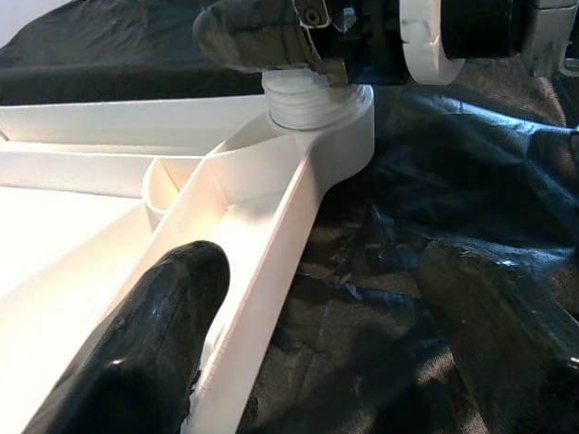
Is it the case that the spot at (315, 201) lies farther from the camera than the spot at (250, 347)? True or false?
True.
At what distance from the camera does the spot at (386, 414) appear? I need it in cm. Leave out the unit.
12.3
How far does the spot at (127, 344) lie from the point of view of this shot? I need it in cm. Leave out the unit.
6.0
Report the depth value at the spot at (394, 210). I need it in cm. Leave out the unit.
17.7
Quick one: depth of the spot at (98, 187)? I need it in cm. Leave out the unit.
22.7
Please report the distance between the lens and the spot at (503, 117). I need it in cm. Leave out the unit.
19.9
